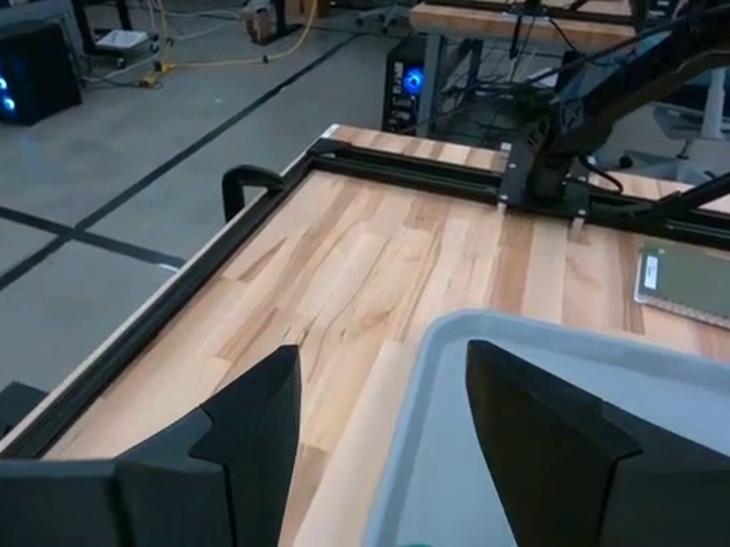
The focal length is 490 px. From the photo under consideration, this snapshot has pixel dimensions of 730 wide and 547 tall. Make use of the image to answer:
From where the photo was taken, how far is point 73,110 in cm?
337.6

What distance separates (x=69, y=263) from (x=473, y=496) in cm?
212.7

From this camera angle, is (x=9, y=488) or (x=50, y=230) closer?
(x=9, y=488)

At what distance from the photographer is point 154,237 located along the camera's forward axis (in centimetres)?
220.9

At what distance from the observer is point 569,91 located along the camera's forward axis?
0.629 meters

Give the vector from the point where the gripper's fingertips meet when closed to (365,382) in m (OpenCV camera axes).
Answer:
(-0.004, 0.087, 0.376)

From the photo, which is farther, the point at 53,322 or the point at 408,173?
the point at 53,322

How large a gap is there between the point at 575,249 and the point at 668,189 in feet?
0.838

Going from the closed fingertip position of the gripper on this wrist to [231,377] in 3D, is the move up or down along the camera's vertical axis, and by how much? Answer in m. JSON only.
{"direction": "down", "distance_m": 0.083}

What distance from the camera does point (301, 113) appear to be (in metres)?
3.463

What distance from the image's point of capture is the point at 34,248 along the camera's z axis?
2.101 m

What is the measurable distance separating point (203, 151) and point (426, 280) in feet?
8.732

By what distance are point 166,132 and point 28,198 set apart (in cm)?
97.8

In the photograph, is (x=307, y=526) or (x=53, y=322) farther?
(x=53, y=322)

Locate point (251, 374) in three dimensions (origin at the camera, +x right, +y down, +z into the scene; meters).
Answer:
(-0.020, 0.018, 0.087)

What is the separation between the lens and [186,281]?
57.1cm

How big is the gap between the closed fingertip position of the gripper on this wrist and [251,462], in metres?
0.048

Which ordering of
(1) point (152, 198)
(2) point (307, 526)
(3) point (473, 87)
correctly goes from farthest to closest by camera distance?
(3) point (473, 87) > (1) point (152, 198) > (2) point (307, 526)

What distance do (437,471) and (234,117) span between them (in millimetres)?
3347

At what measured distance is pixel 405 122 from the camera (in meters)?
3.002

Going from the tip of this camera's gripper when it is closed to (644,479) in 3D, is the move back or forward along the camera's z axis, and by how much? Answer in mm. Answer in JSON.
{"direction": "back", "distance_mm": 55}

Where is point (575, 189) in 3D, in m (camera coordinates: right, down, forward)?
(0.314, -0.126, 0.757)

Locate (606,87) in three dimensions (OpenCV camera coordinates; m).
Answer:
(0.266, -0.206, 0.561)

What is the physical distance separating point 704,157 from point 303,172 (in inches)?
102.71

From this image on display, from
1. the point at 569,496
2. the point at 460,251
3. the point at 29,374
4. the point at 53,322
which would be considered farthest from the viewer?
the point at 53,322

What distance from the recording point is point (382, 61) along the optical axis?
4540mm

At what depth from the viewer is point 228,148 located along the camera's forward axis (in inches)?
117.12
